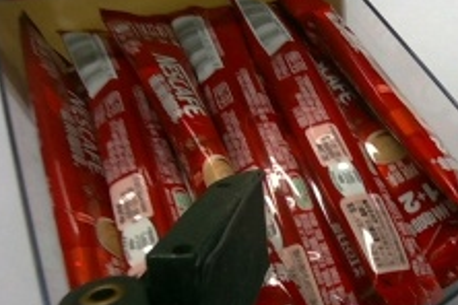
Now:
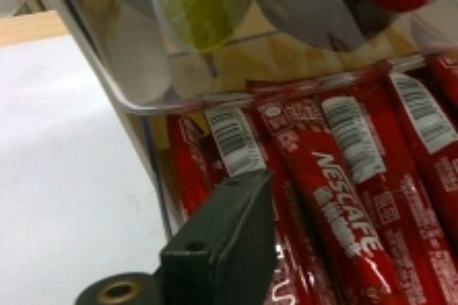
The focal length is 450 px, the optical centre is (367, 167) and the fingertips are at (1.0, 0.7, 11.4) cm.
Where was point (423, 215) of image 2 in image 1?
[255, 97]
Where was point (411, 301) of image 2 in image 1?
[241, 164]
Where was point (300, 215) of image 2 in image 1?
[146, 108]
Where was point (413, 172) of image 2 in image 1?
[250, 67]
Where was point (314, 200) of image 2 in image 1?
[150, 87]
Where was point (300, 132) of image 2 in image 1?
[145, 42]
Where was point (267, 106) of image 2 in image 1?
[117, 25]
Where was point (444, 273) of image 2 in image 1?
[270, 138]
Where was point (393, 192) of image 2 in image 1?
[229, 82]
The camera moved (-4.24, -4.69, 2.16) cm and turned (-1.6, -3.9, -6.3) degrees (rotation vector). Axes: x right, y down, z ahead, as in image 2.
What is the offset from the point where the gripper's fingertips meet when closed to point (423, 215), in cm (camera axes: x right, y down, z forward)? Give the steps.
Match in image 1: (255, 97)
Lens distortion: small
Without the rotation = (255, 97) rotated by (1.6, 3.9, 6.3) degrees = (295, 75)
Shift in y = 75 - 215 = -140 px
Pixels from centre = 75 - 167 = -92 px
Depth = (focal length · move down - pixels from centre · move ahead) / shift = (450 · (-4.69) - (-92) · 2.16) / (-140) = (-2110.5 - (-198.72)) / (-140) = -1911.78 / (-140) = 13.7 cm
Right of the camera = (x - centre x) · depth / focal length = (423 - 367) · 13.7 / 450 = 1.7 cm
Down from the camera = (y - centre y) · depth / focal length = (215 - 167) · 13.7 / 450 = 1.5 cm
From the fingertips = (right, down, depth) - fingertips = (1.7, 1.5, 13.7) - (1.0, 0.7, 11.4) = (0.7, 0.8, 2.3) cm
Would closing now pinch that exact spot? no
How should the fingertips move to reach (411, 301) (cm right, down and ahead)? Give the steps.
Match in image 1: (241, 164)
Lens distortion: small
Without the rotation = (241, 164) rotated by (1.6, 3.9, 6.3) degrees = (275, 140)
Shift in y = 140 - 301 = -161 px
Pixels from centre = 140 - 167 = -27 px
Depth = (focal length · move down - pixels from centre · move ahead) / shift = (450 · (-4.69) - (-27) · 2.16) / (-161) = (-2110.5 - (-58.32)) / (-161) = -2052.18 / (-161) = 12.7 cm
Right of the camera = (x - centre x) · depth / focal length = (411 - 367) · 12.7 / 450 = 1.2 cm
Down from the camera = (y - centre y) · depth / focal length = (301 - 167) · 12.7 / 450 = 3.8 cm
From the fingertips = (right, down, depth) - fingertips = (1.2, 3.8, 12.7) - (1.0, 0.7, 11.4) = (0.2, 3.1, 1.3) cm
Would closing now pinch that exact spot? no
